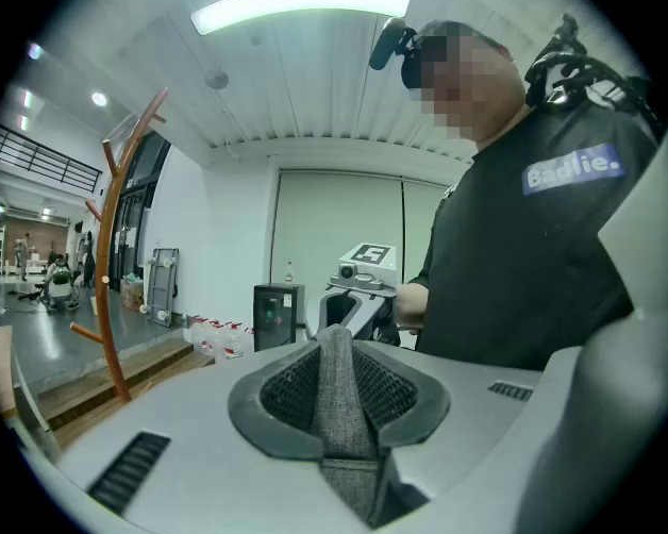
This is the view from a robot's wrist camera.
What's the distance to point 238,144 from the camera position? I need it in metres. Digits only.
1.81
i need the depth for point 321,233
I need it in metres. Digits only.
2.09
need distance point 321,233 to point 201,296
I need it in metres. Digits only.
1.93
